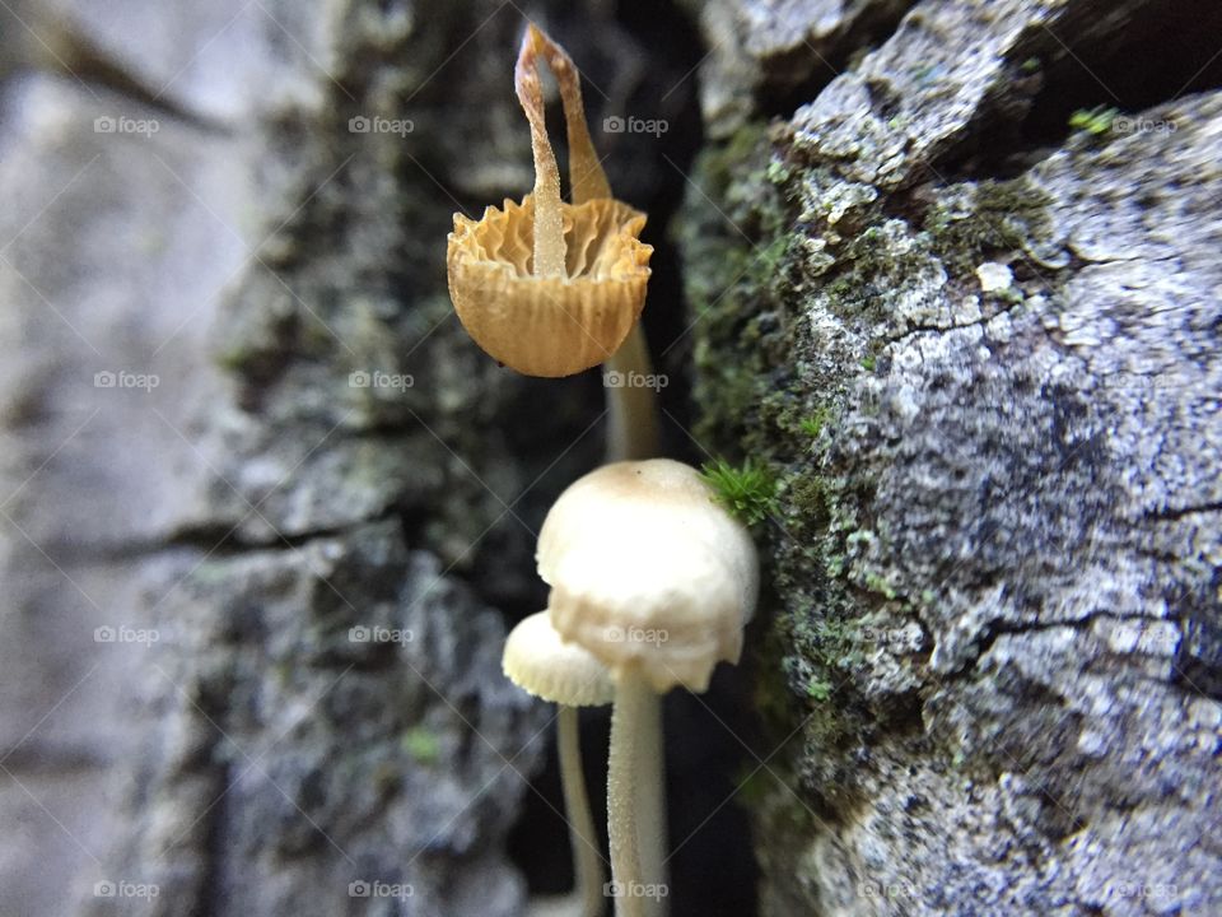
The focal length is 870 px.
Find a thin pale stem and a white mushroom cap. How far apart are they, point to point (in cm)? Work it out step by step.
Thin pale stem: pixel (541, 158), depth: about 3.6 cm
White mushroom cap: pixel (648, 571), depth: about 3.2 cm
Gap in the image plane: about 1.7 cm
Depth gap = 3.6 - 3.2 = 0.4 cm
Total distance = sqrt(gap in the image plane^2 + depth gap^2) = sqrt(1.7^2 + 0.4^2) = 1.7 cm
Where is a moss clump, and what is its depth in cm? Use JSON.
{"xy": [742, 489], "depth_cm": 3.8}
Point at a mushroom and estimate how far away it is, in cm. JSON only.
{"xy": [561, 264], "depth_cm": 3.7}
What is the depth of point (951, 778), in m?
0.032
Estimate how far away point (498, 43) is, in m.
0.049
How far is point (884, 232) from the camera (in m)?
0.034
